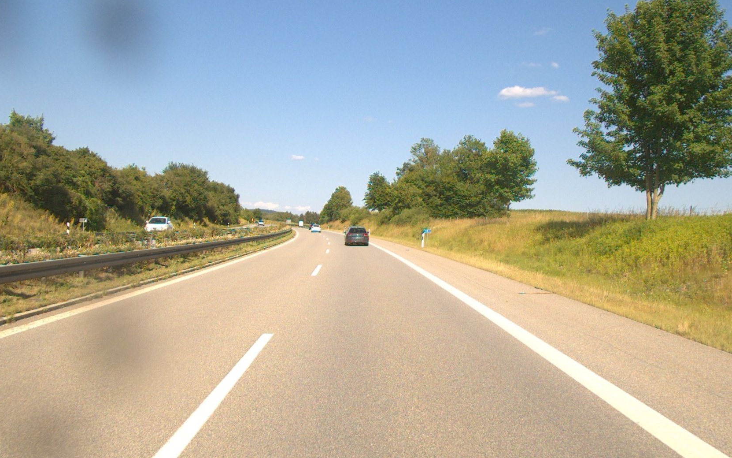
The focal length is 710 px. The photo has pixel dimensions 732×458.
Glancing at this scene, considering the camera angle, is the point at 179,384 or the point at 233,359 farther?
the point at 233,359

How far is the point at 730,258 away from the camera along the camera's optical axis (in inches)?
749

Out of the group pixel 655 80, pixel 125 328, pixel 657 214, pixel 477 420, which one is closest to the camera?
pixel 477 420

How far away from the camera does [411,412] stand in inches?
235

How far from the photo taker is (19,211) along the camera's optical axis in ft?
177

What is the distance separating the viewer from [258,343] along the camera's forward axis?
31.2ft

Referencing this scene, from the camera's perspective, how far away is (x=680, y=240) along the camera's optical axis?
2364cm

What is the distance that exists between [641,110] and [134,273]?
22.8 meters

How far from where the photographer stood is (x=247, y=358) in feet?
27.4

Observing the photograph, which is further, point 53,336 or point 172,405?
point 53,336

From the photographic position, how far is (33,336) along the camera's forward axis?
10.1m

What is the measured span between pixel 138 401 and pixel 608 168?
92.4ft

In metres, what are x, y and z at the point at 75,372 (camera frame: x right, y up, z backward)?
(-3.12, -1.47, -7.70)

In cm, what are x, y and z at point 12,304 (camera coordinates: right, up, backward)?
(-600, -122, -1221)

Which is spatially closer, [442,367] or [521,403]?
[521,403]

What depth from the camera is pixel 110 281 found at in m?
17.2

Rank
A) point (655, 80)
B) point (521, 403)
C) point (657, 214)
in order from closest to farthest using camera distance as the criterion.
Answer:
point (521, 403), point (655, 80), point (657, 214)

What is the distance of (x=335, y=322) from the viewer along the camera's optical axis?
38.6ft

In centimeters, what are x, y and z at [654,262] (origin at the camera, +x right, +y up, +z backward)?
(920, -103, -2253)

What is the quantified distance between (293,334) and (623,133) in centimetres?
2301

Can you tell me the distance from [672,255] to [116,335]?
57.1 ft

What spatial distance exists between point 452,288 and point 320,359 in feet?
33.2

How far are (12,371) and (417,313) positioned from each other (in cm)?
700
